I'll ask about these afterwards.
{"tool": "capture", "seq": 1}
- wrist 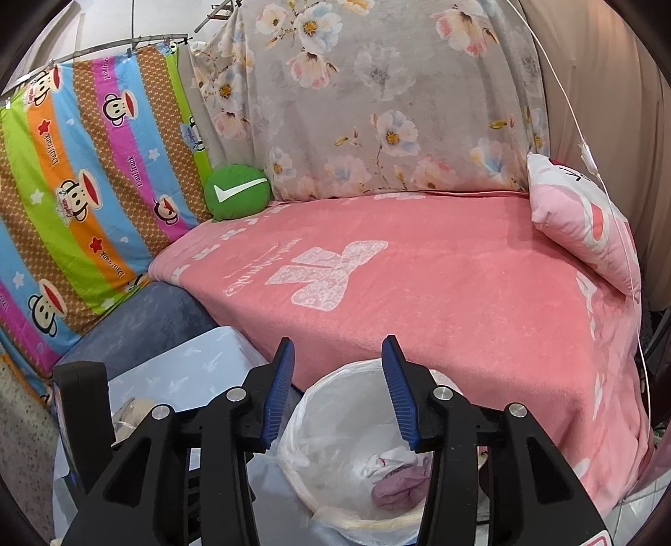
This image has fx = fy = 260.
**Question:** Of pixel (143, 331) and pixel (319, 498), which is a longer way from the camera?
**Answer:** Pixel (143, 331).

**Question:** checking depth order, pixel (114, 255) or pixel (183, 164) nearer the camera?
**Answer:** Pixel (114, 255).

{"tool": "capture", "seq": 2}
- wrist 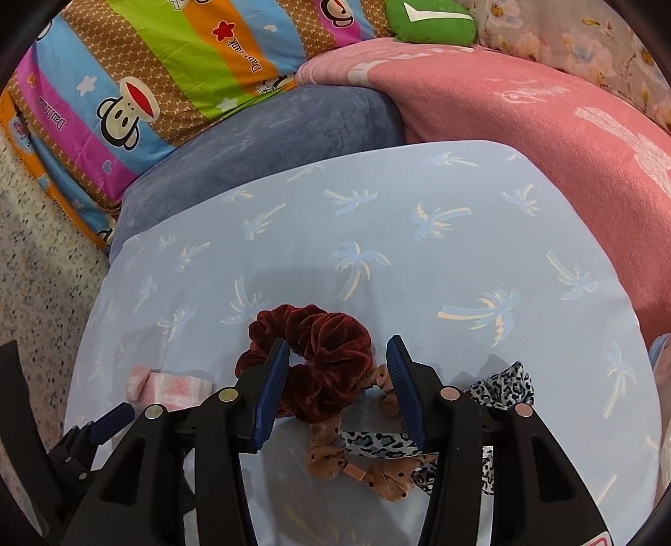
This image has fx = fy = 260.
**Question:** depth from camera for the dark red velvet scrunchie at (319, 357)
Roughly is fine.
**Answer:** 118 mm.

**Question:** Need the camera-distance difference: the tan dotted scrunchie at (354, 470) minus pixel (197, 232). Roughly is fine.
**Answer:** -178 mm.

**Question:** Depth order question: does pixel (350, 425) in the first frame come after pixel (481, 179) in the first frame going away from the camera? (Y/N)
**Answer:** N.

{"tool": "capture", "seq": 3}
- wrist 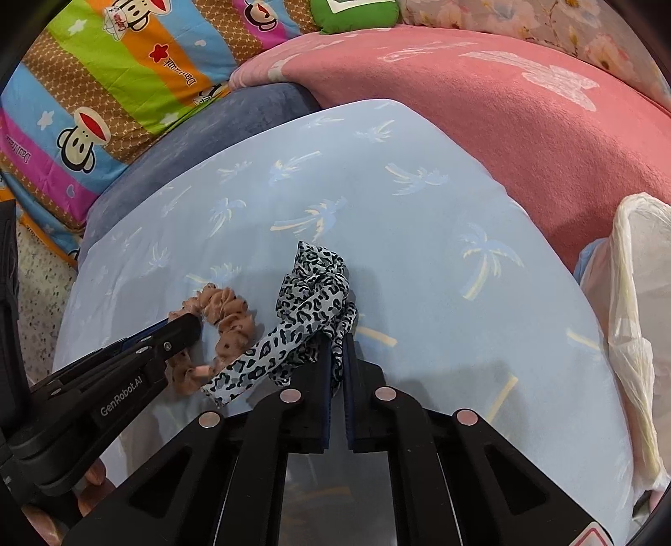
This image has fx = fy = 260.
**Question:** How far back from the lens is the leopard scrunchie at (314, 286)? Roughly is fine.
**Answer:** 130 mm.

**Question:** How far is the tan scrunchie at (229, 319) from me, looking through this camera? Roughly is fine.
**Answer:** 138 mm.

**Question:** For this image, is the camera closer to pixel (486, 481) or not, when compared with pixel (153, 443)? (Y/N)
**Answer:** Y.

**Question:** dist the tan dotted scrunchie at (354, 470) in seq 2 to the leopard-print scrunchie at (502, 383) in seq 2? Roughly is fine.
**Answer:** 85 mm.

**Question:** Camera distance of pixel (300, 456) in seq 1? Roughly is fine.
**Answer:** 275 mm.

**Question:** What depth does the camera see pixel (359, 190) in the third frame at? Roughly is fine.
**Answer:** 186 mm.

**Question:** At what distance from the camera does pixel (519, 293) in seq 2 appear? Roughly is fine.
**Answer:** 142 mm.

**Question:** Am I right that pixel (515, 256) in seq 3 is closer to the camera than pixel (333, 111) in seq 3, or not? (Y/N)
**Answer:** Y.

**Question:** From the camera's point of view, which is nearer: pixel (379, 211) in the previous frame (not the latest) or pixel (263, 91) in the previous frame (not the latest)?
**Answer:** Pixel (379, 211) in the previous frame (not the latest).

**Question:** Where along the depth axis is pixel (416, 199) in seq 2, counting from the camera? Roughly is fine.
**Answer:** 212 mm.

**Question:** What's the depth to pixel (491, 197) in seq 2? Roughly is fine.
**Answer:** 194 mm.

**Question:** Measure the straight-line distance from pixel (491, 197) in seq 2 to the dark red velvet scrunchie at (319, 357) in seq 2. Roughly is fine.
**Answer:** 199 mm.

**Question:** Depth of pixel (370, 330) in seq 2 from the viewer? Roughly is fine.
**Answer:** 158 mm.

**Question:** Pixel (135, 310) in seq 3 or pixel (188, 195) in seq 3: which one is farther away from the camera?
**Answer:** Pixel (188, 195) in seq 3.

